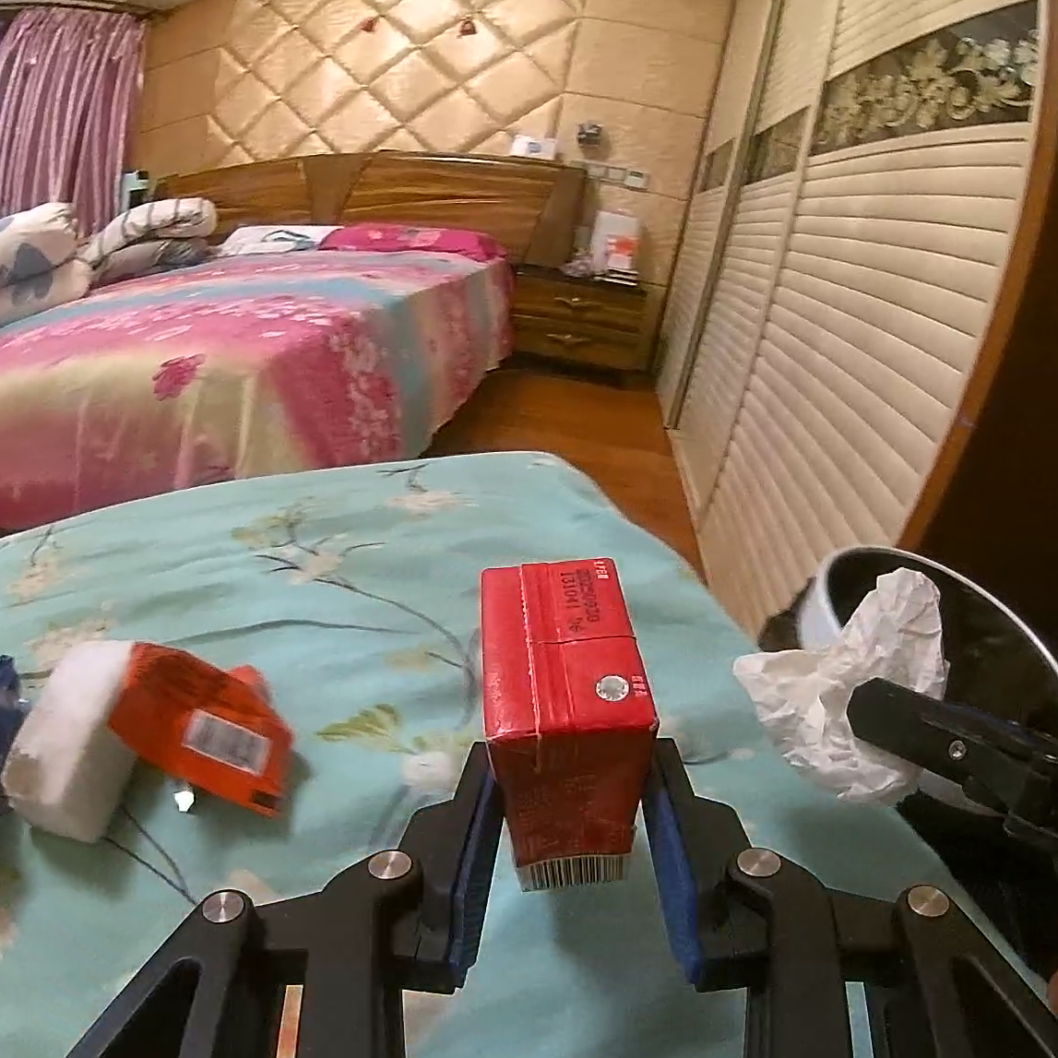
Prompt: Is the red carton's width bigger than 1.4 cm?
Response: Yes.

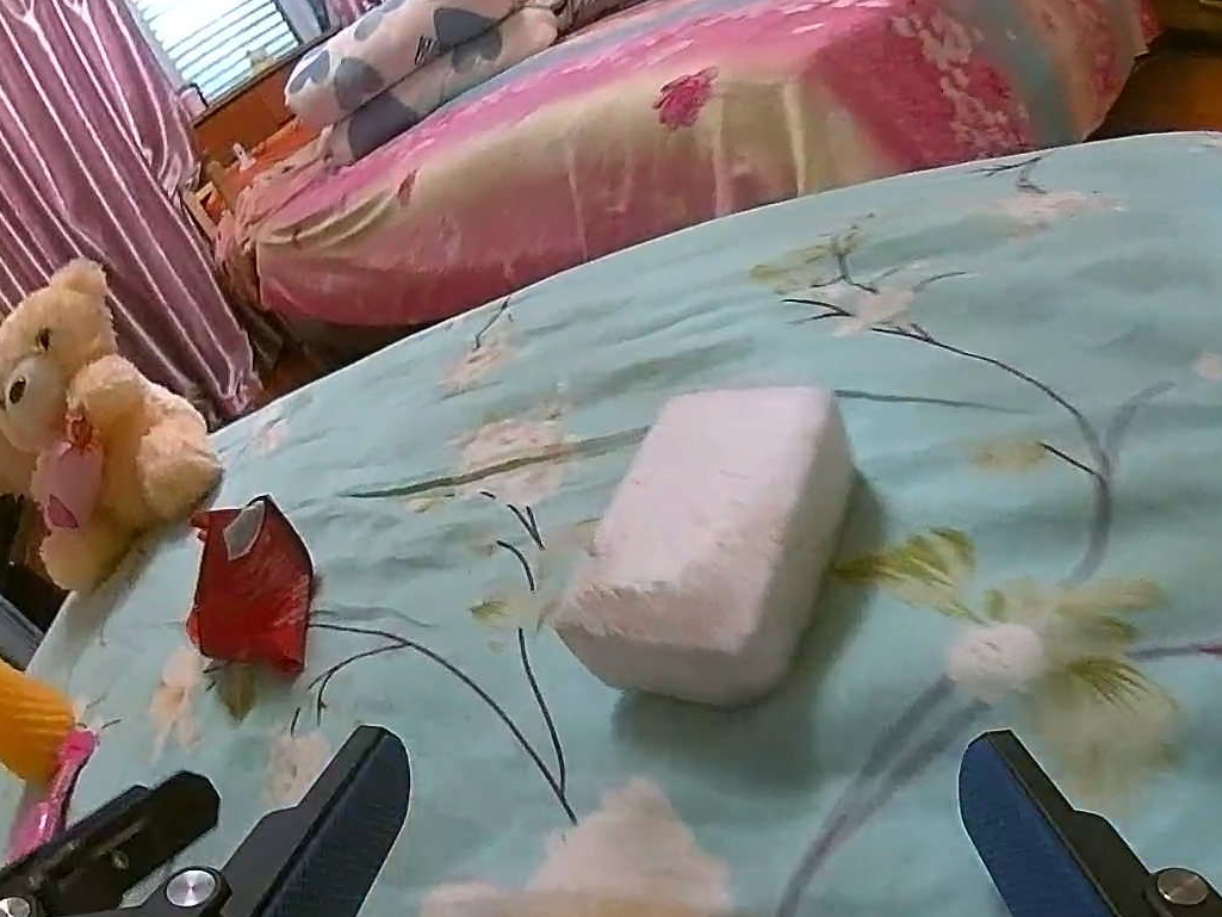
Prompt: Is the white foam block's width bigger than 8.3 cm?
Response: No.

